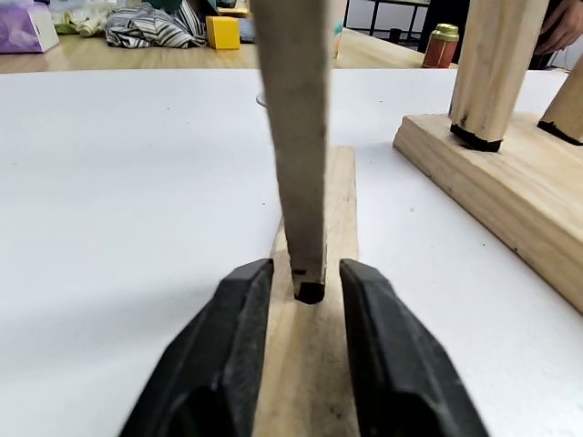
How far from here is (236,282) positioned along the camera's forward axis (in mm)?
76

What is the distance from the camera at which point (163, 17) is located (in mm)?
513

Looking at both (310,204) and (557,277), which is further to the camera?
(557,277)

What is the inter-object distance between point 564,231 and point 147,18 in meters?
0.68

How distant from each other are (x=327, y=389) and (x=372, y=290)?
0.121 feet

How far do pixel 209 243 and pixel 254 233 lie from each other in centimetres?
2.3

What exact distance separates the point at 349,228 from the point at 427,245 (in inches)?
1.77

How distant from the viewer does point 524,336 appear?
0.11 metres

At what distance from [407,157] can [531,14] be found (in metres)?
0.10

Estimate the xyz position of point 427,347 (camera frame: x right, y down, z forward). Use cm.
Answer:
(2.8, 2.4, 6.1)

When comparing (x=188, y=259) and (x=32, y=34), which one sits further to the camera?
(x=32, y=34)

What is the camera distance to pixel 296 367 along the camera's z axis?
8.9cm

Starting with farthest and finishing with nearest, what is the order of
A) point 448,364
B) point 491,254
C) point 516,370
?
point 491,254, point 516,370, point 448,364

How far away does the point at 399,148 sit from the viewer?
0.23 m

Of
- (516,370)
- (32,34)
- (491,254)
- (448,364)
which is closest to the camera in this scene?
(448,364)

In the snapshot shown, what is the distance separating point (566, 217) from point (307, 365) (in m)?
0.14

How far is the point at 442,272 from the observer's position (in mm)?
133

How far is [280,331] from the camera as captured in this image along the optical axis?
9.7cm

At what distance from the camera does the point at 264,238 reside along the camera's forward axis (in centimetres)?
14.1

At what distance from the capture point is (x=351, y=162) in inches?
7.54

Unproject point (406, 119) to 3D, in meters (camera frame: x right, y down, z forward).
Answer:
(0.084, -0.094, 0.217)

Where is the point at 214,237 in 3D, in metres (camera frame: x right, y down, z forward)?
(-0.042, -0.001, 0.137)
